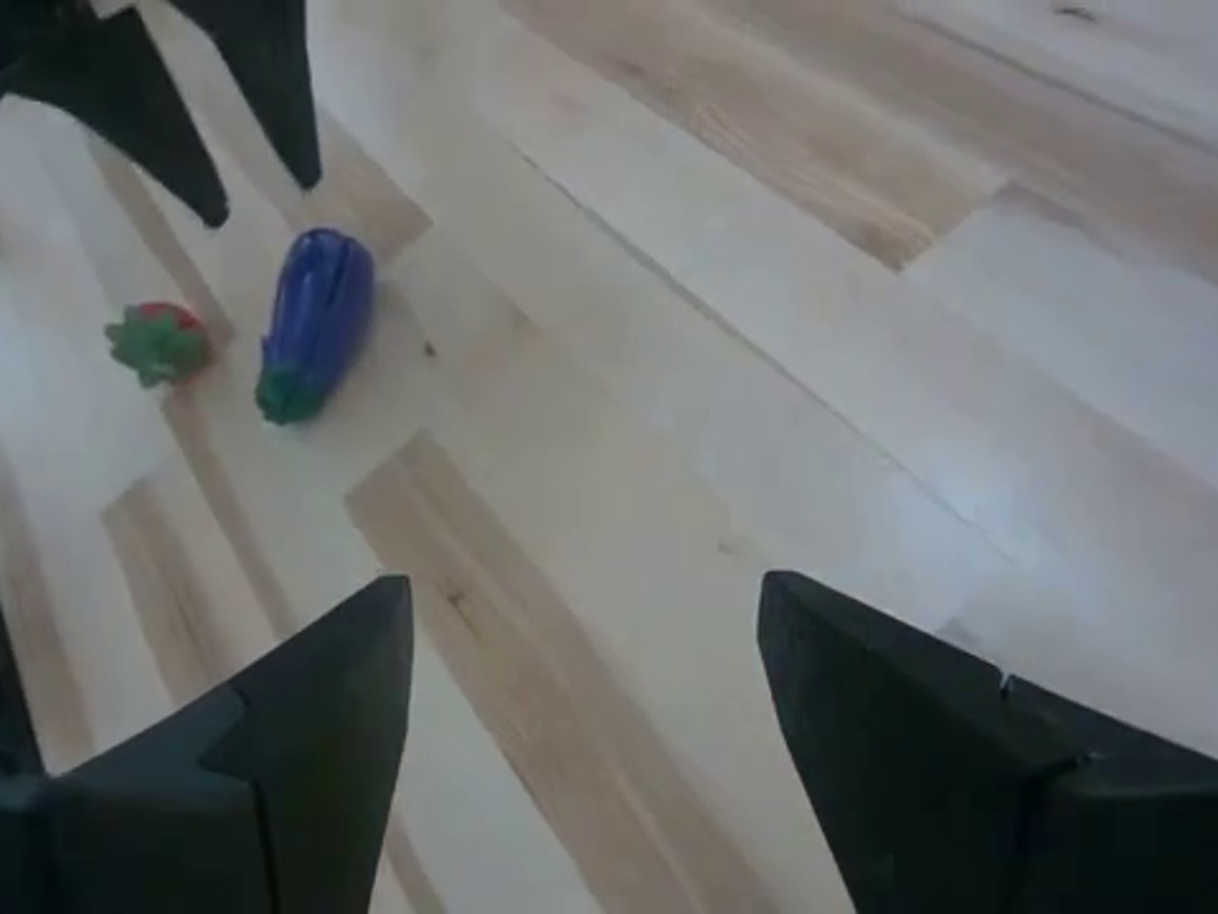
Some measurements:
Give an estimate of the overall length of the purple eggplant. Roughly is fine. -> 7 cm
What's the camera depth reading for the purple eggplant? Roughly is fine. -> 30 cm
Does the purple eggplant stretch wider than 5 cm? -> nope
